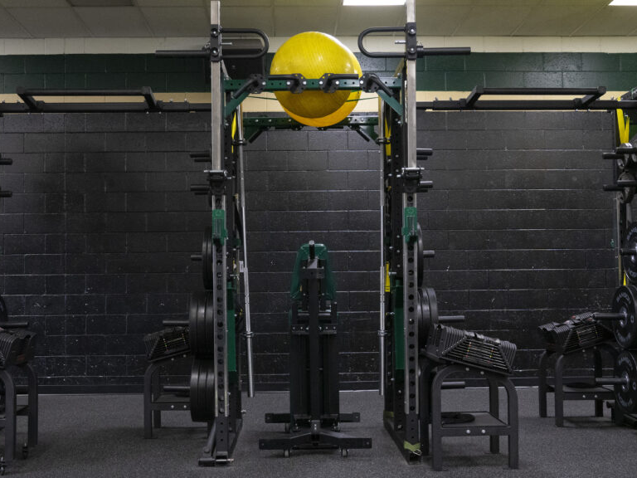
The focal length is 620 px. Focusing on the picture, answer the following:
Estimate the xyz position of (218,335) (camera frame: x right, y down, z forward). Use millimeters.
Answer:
(-648, 627, 4048)

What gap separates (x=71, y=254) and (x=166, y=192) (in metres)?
1.20

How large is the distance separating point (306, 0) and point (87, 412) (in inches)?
172

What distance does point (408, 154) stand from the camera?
402cm

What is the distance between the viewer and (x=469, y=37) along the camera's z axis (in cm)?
690

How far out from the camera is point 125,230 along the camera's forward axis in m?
6.75

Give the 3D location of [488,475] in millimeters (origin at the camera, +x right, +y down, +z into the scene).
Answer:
(1044, 1446, 3810)

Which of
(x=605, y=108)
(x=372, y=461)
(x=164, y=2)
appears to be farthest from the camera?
(x=164, y=2)

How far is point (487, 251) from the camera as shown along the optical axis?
6.81 meters

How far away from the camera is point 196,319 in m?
4.46

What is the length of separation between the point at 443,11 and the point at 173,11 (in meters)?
2.68

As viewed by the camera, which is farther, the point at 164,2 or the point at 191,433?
the point at 164,2

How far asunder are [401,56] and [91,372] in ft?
15.4

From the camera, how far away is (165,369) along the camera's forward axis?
669cm

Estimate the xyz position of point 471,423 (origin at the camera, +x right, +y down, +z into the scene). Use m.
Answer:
(0.97, 1.17, 3.95)

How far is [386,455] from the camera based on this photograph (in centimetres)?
424

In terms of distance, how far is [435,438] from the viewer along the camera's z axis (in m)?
3.87

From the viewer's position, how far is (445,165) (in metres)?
6.83

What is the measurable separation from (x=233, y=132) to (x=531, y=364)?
13.6 feet

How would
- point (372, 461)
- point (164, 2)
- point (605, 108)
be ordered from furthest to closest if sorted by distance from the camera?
1. point (164, 2)
2. point (605, 108)
3. point (372, 461)

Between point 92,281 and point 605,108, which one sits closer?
point 605,108

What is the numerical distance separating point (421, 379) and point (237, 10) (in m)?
4.07

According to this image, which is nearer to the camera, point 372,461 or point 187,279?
point 372,461
